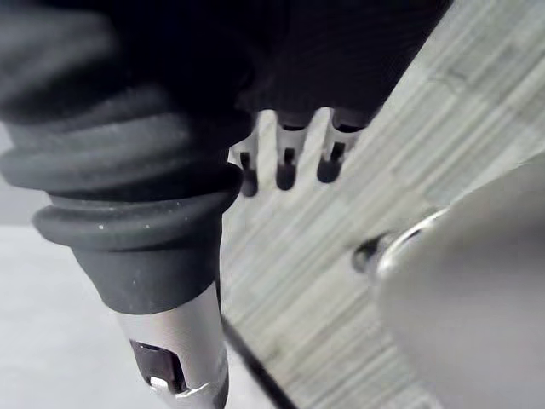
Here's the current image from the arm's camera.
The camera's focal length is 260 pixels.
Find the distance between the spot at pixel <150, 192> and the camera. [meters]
0.057 meters
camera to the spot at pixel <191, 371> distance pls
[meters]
0.086 meters
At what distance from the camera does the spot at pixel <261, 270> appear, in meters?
0.664 meters
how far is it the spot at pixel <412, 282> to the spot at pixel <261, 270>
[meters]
0.516 meters
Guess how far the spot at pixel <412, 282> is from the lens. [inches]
6.7 inches
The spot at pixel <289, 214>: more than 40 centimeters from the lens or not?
Yes
